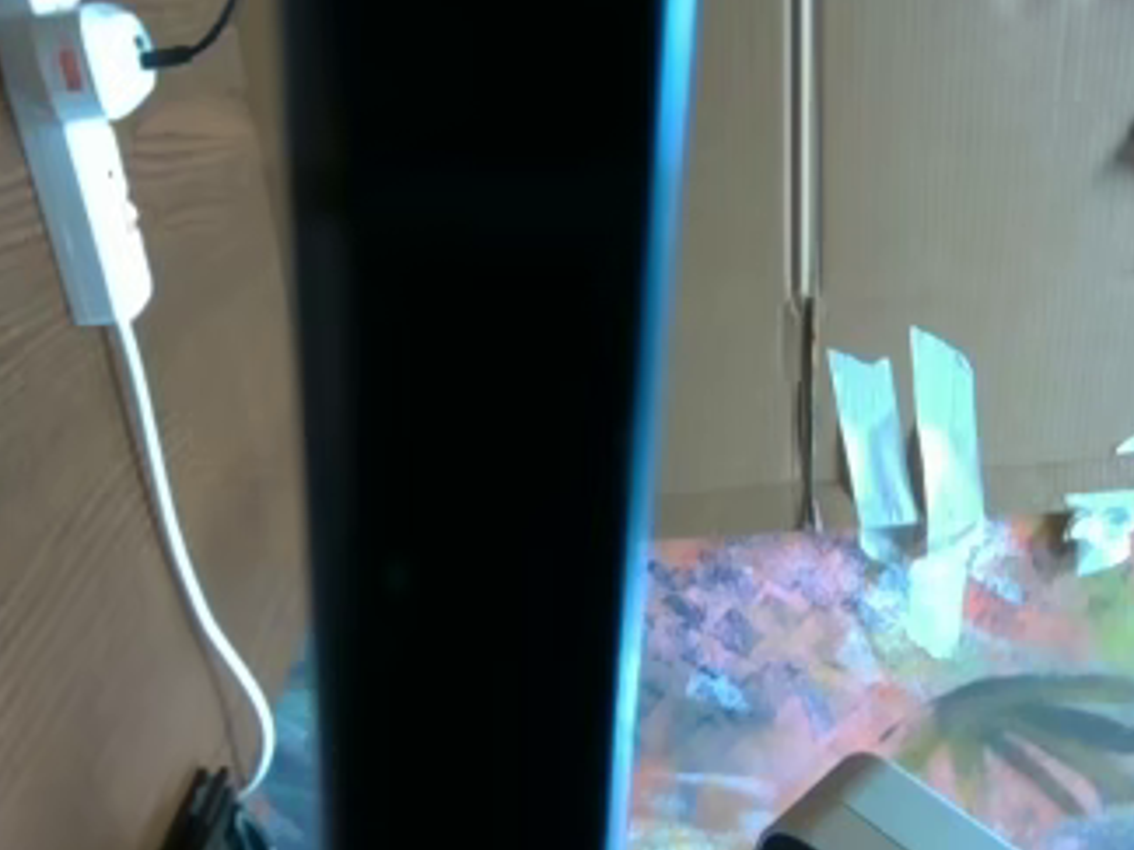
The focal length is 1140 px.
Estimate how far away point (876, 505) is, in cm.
101.0
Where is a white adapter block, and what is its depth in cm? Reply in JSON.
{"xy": [71, 40], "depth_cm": 50.5}
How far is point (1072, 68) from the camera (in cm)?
84.0
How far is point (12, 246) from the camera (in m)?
0.52
